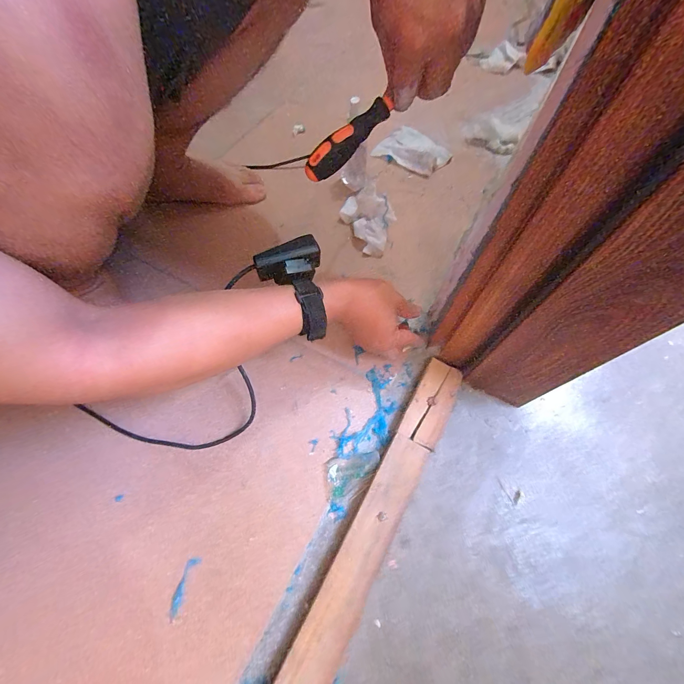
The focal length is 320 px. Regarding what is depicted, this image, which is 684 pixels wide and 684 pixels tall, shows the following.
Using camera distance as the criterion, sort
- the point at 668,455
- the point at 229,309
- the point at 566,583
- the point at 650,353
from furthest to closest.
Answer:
the point at 650,353 → the point at 668,455 → the point at 566,583 → the point at 229,309

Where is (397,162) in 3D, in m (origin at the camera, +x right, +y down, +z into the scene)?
(0.108, -0.348, 0.611)

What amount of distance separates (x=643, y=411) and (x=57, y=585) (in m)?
0.701

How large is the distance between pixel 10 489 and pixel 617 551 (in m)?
0.671

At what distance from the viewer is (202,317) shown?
0.261m

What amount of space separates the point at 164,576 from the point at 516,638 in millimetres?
350

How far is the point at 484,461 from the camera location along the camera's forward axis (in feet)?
1.239

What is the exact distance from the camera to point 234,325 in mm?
275

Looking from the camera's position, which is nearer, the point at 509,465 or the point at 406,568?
the point at 406,568

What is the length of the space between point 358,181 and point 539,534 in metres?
0.575

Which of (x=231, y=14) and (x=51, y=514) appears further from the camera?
(x=51, y=514)

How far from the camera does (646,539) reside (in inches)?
13.32

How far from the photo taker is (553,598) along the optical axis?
0.316 metres

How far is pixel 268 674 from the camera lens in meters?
0.291

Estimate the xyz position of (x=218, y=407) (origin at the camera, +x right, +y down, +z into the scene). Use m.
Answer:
(-0.155, 0.082, 0.397)

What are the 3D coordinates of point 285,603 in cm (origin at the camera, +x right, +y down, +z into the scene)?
(-5.7, 26.1, 31.5)

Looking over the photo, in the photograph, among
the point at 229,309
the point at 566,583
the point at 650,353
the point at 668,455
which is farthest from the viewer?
the point at 650,353

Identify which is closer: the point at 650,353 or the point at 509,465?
the point at 509,465

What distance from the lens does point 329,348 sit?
0.434 meters

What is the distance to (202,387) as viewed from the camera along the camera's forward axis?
0.407 metres

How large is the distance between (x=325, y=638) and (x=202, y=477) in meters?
0.201

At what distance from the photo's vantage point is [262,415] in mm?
395

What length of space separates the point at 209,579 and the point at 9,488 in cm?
25.8
